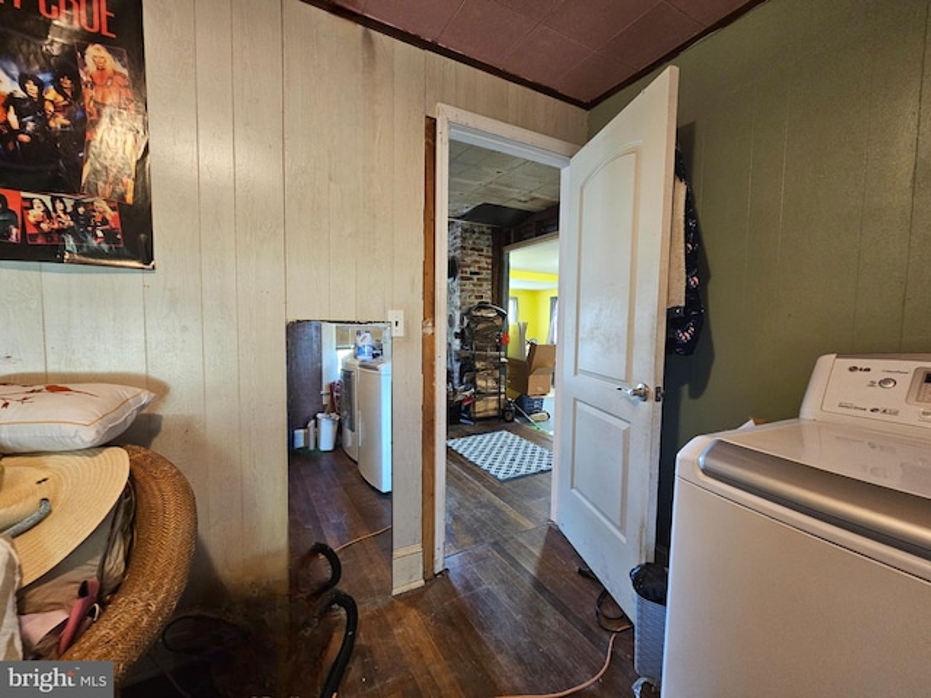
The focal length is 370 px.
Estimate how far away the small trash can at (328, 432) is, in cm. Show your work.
Edge pixels: (327, 412), (327, 451)
Actual size: about 16.5 cm
Apparent size = 451 - 412 = 39 px
Depth = focal length * actual size / apparent size = 370 * 16.5 / 39 = 156.5 cm
